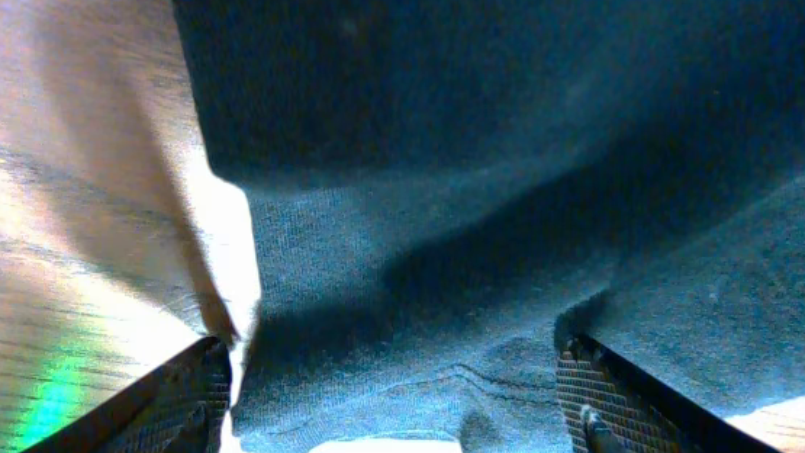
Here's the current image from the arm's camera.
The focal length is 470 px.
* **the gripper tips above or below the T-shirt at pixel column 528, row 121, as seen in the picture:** below
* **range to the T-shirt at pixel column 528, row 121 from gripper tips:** 5.5 centimetres
